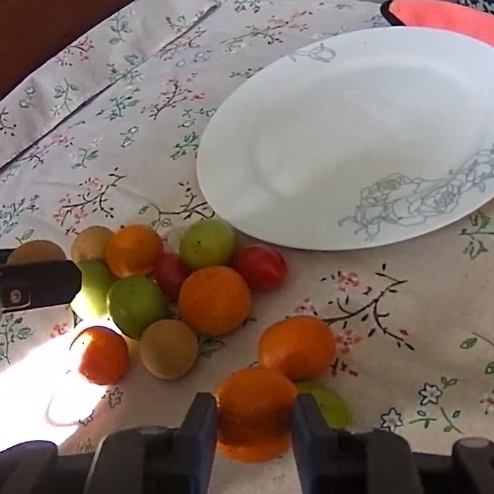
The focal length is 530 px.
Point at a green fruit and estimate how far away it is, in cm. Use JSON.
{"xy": [137, 302], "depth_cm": 25.1}
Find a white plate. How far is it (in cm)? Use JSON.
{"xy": [379, 135], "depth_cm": 29.6}
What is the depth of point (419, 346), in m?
0.22
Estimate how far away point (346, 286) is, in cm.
24.3
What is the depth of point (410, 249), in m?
0.25
